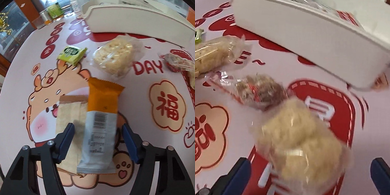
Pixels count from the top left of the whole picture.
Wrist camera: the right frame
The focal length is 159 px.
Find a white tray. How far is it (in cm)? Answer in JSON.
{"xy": [323, 39], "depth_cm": 18.3}
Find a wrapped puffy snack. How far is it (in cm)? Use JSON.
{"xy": [299, 140], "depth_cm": 13.1}
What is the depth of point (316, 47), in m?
0.201
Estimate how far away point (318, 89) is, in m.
0.204
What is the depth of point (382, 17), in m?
0.294
